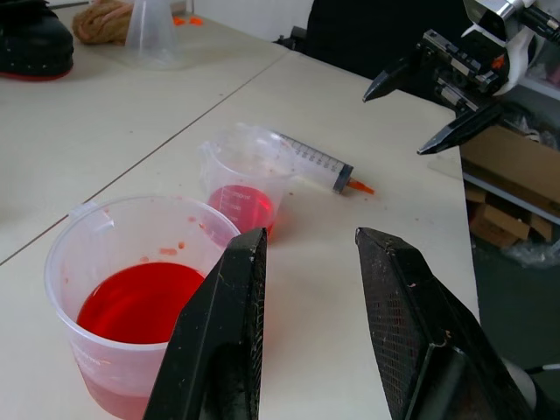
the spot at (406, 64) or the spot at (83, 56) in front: spot at (406, 64)
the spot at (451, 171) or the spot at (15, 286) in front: spot at (15, 286)
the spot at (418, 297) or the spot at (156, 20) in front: spot at (418, 297)
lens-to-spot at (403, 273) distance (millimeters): 71
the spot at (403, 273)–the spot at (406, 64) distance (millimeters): 283
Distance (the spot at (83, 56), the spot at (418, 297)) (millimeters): 599
